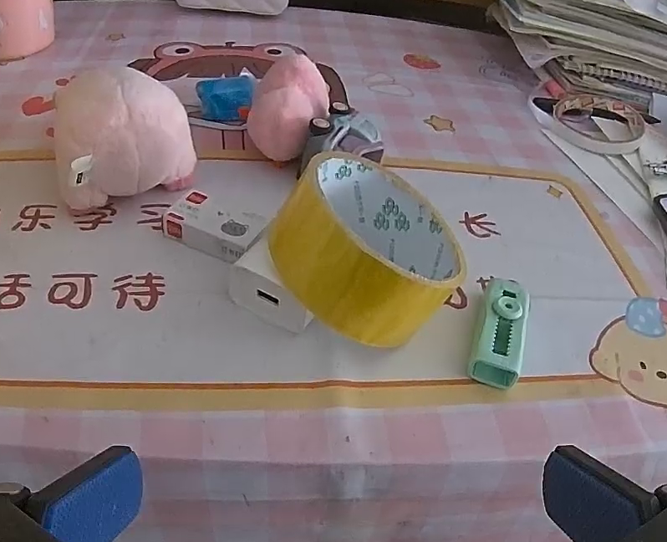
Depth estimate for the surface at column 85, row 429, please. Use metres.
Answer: Maybe 0.237 m.
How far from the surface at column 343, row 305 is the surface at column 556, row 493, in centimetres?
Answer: 15.6 cm
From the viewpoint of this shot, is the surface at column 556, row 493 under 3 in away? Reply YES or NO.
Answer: NO
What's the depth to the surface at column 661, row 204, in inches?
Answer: About 16.4 in from the camera.
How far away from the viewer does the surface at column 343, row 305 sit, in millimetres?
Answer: It's roughly 265 mm from the lens.
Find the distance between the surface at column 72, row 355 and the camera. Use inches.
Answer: I'd say 10.4 in.
